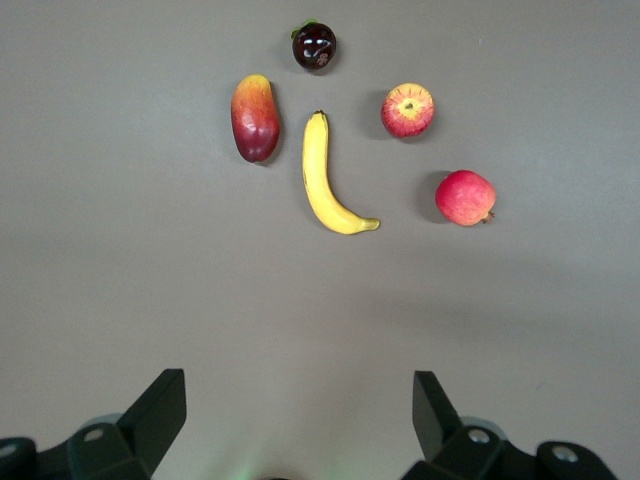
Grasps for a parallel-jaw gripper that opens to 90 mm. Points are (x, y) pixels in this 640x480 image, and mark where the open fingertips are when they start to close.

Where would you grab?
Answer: [[287, 57], [342, 39]]

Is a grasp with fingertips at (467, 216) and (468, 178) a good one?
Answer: No

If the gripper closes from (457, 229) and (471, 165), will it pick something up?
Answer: Yes

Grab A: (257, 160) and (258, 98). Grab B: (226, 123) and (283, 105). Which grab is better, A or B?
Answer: B

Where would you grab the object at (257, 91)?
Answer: [[228, 125], [285, 115]]

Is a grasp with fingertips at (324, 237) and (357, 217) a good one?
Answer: No

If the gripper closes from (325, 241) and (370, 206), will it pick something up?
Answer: No

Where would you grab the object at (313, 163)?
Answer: [[302, 195], [336, 177]]

